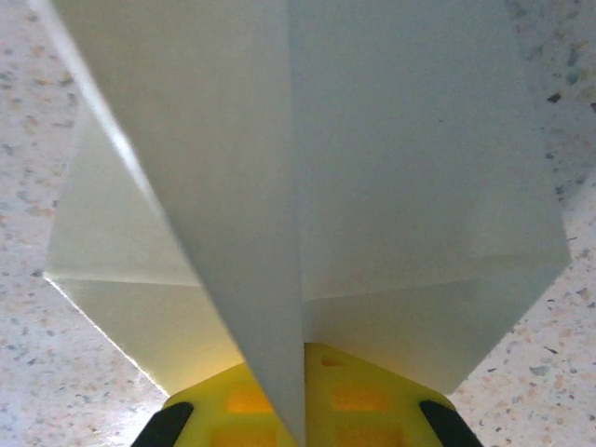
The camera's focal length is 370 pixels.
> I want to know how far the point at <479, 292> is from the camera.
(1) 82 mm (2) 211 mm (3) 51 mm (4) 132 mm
1
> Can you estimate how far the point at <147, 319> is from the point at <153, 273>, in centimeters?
1.5 cm
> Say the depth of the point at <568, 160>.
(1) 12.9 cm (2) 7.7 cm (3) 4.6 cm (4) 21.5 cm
2
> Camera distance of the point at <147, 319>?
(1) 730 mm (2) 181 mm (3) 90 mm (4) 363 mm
3
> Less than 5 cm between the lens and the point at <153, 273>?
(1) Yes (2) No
2
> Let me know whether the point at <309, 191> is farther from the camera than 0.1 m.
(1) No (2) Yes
1
